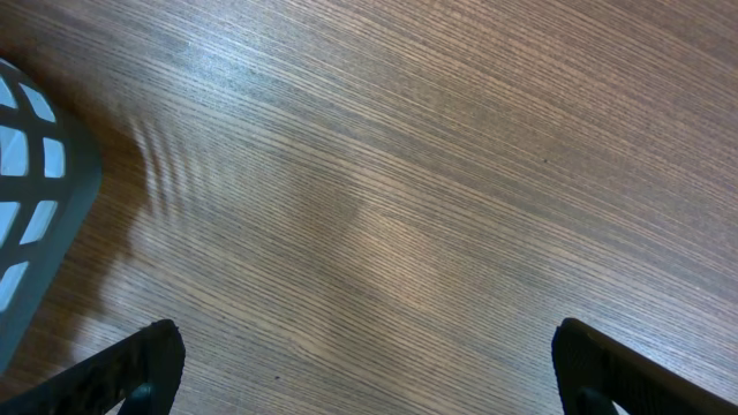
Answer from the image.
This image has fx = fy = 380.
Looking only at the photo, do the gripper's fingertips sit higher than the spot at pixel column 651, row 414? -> yes
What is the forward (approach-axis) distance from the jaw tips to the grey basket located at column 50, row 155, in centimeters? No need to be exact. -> 9 cm
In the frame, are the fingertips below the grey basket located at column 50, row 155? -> yes
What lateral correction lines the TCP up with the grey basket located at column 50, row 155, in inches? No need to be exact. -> 6 in to the left
